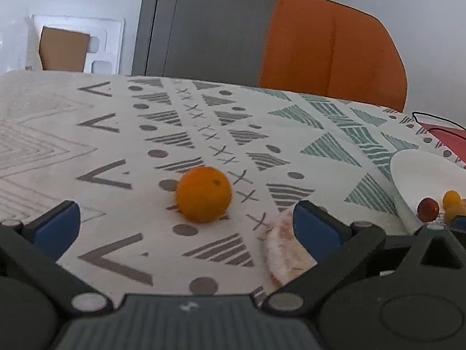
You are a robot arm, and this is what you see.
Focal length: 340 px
- the orange located at (202, 188) depth from viewpoint: 231 millimeters
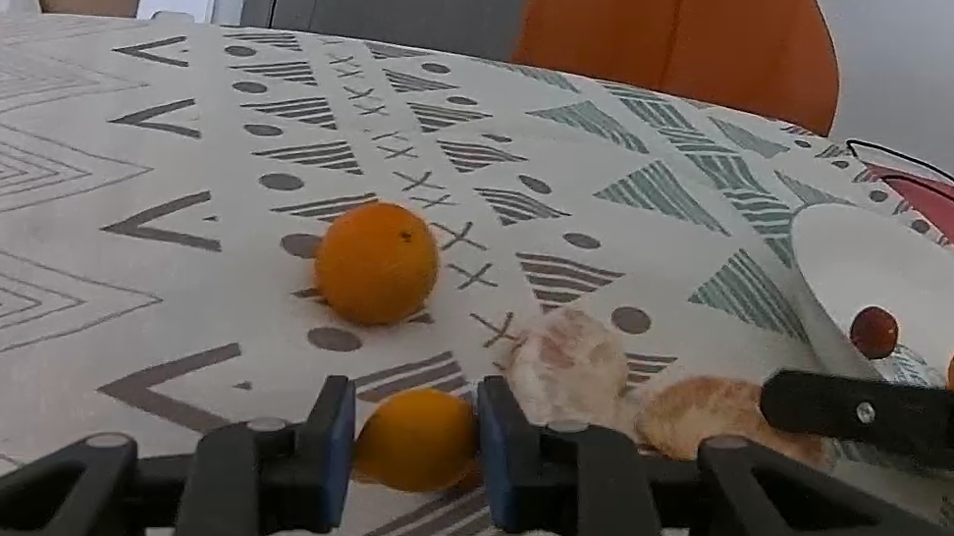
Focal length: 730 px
- the small round orange citrus fruit located at (375, 267) depth from viewpoint: 231 millimeters
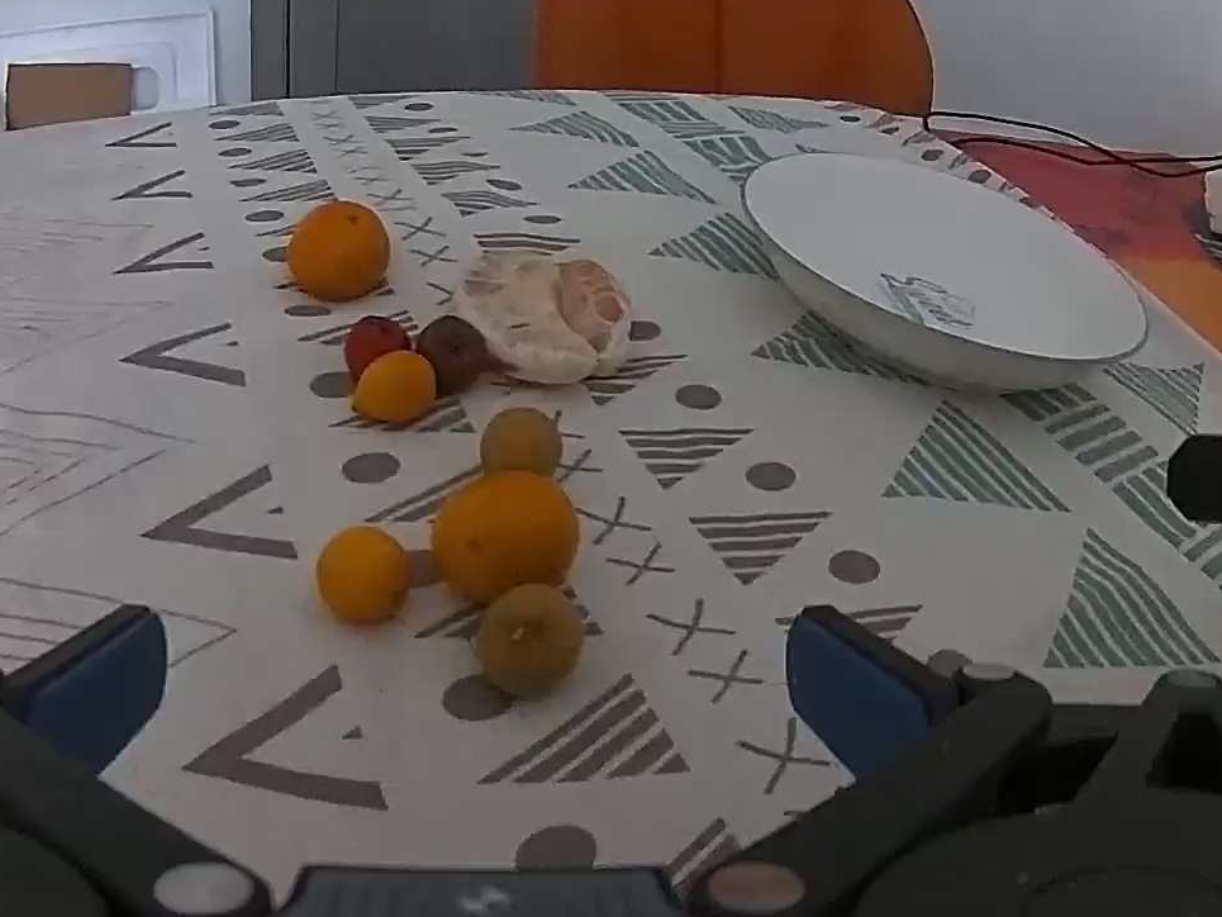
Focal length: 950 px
- the small orange fruit located at (338, 250) depth from viewpoint: 365 millimeters
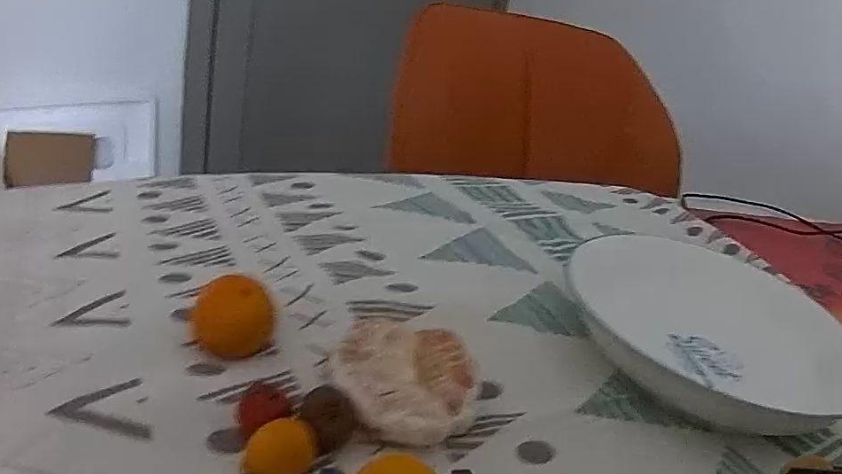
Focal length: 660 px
- the red fruit located at (265, 403) depth from viewpoint: 259 millimeters
